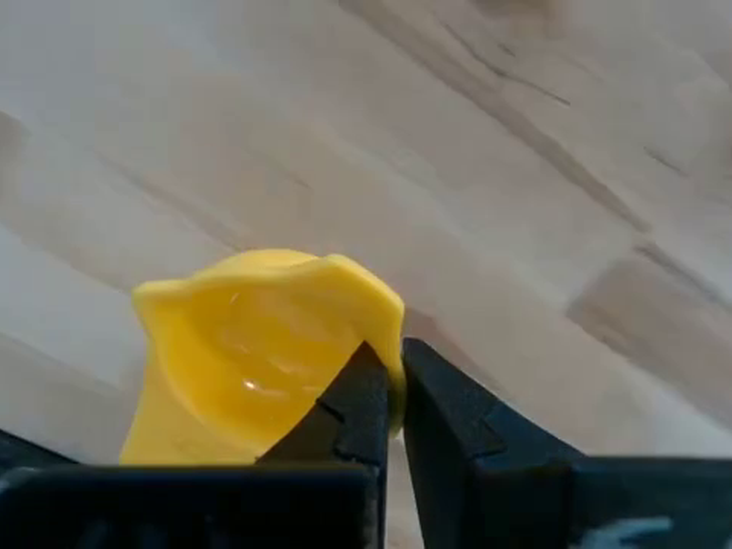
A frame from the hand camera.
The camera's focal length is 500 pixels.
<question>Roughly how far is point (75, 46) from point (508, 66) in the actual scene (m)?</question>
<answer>about 0.128 m</answer>
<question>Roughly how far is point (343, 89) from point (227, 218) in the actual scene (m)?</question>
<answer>about 0.058 m</answer>
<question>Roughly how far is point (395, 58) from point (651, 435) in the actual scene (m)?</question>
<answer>about 0.197 m</answer>
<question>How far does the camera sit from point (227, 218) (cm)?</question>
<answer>about 16.8 cm</answer>
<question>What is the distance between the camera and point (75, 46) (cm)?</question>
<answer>about 14.1 cm</answer>
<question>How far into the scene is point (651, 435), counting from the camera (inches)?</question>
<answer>about 8.9 in</answer>
